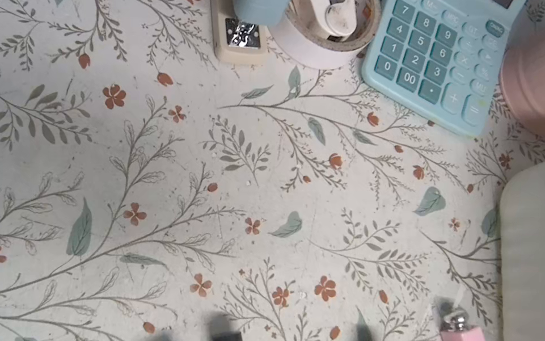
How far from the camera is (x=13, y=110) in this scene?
0.222 meters

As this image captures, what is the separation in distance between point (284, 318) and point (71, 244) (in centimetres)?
14.9

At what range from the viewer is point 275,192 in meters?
0.285

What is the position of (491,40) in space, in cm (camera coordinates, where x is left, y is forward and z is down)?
(-18.3, 39.2, -10.3)

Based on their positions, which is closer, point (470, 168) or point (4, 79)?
point (4, 79)

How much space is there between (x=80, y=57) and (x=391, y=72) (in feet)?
0.798

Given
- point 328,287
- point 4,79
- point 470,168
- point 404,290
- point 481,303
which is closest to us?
point 4,79

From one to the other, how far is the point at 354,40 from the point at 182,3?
0.442 feet

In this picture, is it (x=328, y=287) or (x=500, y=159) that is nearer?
(x=328, y=287)

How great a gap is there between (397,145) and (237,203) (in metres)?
0.151

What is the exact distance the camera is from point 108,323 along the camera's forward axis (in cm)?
21.1

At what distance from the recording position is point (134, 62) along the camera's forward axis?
26.7 centimetres

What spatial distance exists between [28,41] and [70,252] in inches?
5.41

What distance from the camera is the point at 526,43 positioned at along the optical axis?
415 millimetres

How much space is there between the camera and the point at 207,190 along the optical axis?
0.263 metres

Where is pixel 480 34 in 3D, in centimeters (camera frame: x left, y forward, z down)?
(-17.3, 38.8, -10.7)

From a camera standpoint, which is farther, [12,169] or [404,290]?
[404,290]

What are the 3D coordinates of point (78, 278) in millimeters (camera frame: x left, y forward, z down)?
(118, 210, 62)

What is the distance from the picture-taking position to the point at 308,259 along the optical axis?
0.923ft

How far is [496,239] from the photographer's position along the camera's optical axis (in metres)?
0.361

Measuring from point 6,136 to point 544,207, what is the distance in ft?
1.243

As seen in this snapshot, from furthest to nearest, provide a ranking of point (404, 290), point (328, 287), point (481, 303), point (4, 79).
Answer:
point (481, 303), point (404, 290), point (328, 287), point (4, 79)

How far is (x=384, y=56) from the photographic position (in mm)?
345
